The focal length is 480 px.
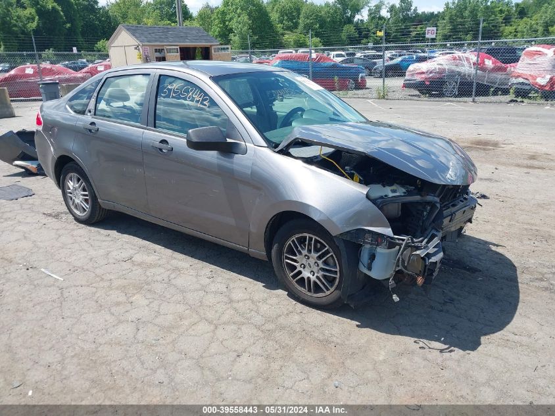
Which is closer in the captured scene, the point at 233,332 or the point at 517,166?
the point at 233,332

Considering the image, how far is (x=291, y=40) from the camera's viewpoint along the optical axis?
45.4 metres

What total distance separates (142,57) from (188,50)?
3521 mm

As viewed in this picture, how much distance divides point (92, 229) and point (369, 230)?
3.54 meters

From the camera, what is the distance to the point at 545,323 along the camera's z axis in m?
3.62

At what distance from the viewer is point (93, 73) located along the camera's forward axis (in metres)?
25.0

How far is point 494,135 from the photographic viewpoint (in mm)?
10629

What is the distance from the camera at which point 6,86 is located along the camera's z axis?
21024mm

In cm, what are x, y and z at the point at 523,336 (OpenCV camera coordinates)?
(179, 93, 347)

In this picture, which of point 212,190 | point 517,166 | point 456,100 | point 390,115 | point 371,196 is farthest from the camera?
point 456,100

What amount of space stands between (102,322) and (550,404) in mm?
3105

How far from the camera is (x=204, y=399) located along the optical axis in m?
2.88

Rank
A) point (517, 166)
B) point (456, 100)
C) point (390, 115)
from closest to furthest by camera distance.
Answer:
1. point (517, 166)
2. point (390, 115)
3. point (456, 100)

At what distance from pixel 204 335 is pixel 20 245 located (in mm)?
2776

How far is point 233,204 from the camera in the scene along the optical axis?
13.2ft

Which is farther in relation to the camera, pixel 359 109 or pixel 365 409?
pixel 359 109

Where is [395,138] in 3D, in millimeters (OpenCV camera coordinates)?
(1002, -592, 4046)

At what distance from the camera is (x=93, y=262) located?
15.4 feet

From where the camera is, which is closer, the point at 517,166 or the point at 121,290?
the point at 121,290

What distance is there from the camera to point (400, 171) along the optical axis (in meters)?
3.90

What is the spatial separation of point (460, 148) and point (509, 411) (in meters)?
2.40

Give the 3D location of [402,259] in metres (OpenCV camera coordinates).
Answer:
(0.88, 0.37, 3.38)

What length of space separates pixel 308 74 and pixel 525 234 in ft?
56.6
